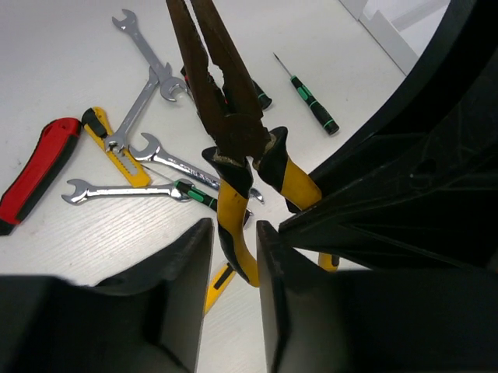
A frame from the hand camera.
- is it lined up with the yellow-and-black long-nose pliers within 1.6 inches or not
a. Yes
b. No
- b. No
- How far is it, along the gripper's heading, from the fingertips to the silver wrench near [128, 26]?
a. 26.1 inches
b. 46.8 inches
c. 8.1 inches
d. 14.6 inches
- d. 14.6 inches
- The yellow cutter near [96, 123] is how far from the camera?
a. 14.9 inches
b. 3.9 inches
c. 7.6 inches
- a. 14.9 inches
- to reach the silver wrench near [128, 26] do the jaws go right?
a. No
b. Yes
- a. No
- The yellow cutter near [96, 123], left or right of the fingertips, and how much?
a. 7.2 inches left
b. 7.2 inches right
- a. 7.2 inches left
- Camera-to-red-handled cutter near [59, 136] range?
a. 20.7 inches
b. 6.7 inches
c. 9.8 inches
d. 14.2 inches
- d. 14.2 inches
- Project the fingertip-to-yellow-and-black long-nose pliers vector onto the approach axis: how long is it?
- 0.2 inches
